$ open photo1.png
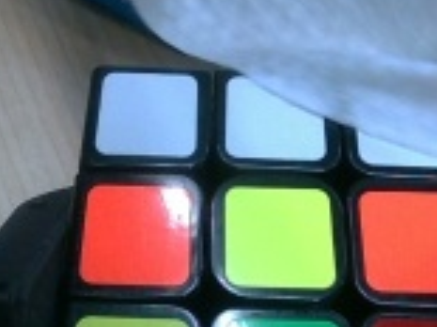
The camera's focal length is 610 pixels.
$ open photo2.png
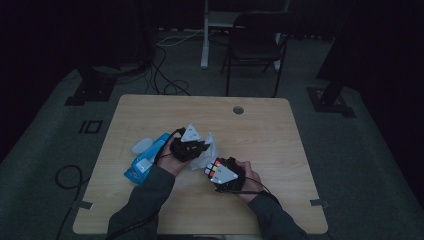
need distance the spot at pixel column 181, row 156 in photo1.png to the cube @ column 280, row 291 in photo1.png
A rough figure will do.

It's about 2 cm.

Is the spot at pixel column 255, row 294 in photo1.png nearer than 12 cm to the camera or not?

yes

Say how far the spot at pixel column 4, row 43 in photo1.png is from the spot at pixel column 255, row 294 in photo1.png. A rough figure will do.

approx 15 cm

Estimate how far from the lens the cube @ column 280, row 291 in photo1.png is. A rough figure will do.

It's 7 cm away.

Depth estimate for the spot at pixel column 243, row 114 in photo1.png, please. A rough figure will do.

Looks like 8 cm.

